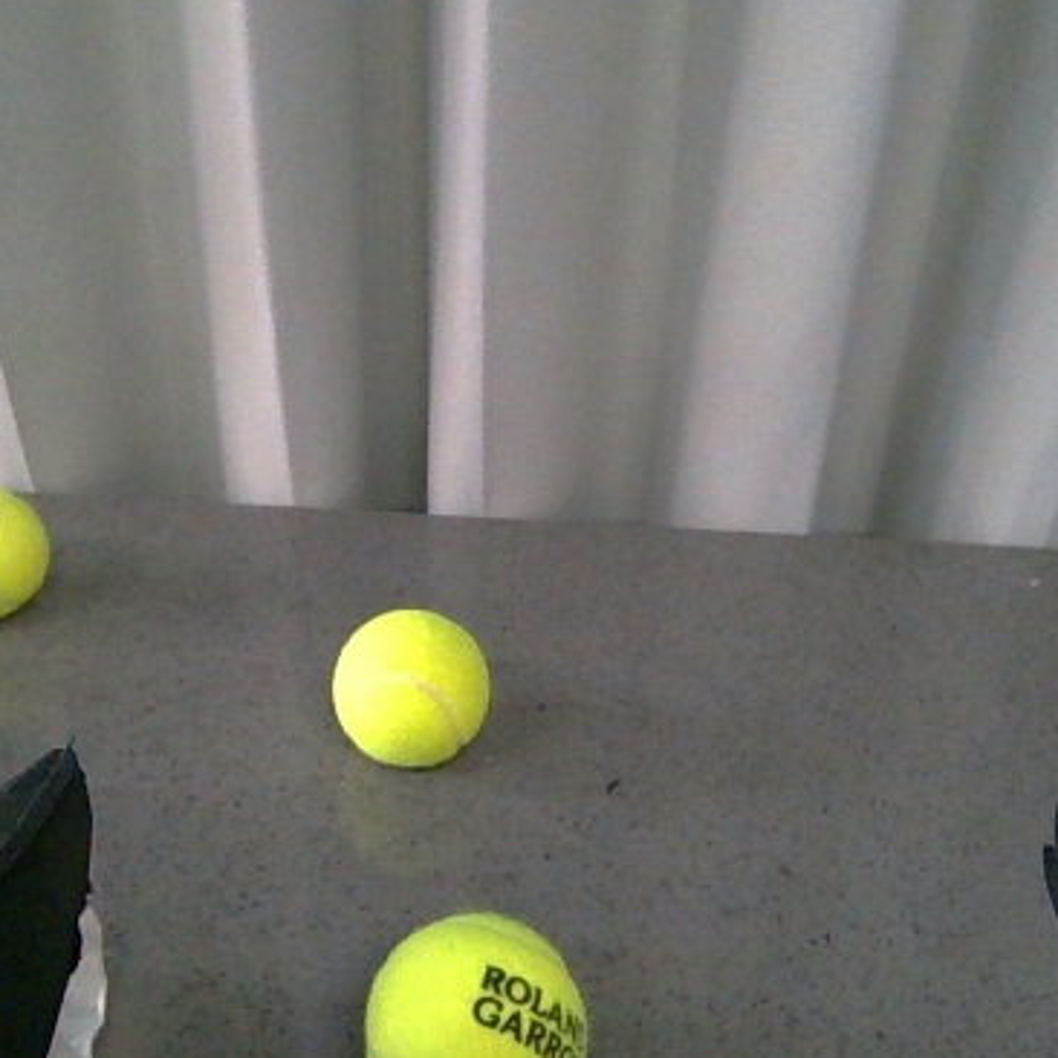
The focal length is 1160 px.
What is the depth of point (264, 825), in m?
0.473
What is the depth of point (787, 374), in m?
0.645
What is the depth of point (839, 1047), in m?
0.389
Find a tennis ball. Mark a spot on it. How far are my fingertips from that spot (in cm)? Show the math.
Where the fingertips would meet: at (548, 789), depth ≈ 10.0 cm
Tennis ball: at (472, 1007), depth ≈ 32.6 cm
Ahead = object depth - fingertip depth = 32.6 - 10.0 = 22.6 cm
Right of the fingertips ≈ -0.4 cm
Down from the fingertips ≈ 11.3 cm
Total distance = √(ahead² + right² + down²) = √(22.6² + (-0.4)² + 11.3²) = 25.3 cm
